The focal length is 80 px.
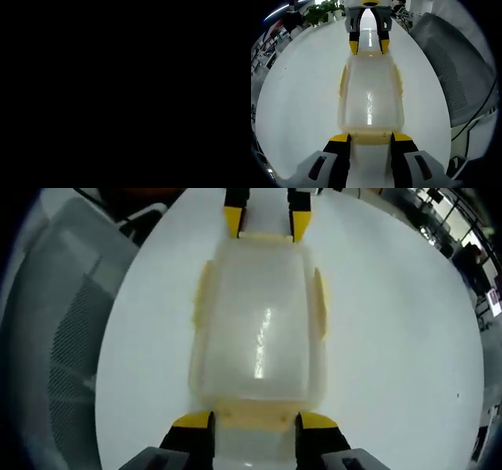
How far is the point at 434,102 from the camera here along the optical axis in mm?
145

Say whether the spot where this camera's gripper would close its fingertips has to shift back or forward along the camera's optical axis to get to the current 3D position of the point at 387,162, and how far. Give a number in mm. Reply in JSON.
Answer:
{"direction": "back", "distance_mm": 24}

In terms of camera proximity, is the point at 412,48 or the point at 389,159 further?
the point at 412,48

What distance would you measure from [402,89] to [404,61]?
0.295ft

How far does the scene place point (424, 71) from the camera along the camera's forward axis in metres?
0.18

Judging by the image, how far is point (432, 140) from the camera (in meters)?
0.11

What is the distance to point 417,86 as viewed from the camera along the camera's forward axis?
0.528 ft

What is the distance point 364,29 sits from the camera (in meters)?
0.29

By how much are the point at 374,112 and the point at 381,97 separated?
0.03 m

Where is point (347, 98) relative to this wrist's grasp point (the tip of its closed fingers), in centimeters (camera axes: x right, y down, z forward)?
(-4.4, -4.4, 1.3)

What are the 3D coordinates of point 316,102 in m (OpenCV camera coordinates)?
(-0.123, 0.015, 0.146)

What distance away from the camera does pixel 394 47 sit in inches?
8.68

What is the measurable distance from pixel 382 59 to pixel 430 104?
14.8 centimetres

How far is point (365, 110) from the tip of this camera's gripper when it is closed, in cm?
2.9

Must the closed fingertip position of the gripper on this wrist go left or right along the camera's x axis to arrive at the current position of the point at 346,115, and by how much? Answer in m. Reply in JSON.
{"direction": "left", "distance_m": 0.043}

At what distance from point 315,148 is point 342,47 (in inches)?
11.05

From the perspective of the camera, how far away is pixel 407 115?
135mm

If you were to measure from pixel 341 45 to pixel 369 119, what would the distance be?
0.26 metres

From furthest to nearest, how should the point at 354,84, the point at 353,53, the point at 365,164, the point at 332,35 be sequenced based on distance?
the point at 332,35, the point at 353,53, the point at 354,84, the point at 365,164

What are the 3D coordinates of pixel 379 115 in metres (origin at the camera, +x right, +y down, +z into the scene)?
(0.008, 0.032, 0.126)

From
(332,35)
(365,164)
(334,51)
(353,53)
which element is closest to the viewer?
(365,164)

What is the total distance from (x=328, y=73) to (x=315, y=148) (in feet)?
0.56

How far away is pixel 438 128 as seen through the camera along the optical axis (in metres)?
0.12

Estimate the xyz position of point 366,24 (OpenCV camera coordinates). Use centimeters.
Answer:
(-4.5, -38.8, 33.3)

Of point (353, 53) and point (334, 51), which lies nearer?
point (353, 53)

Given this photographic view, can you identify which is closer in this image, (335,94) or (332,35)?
(335,94)

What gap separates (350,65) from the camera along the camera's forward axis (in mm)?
173
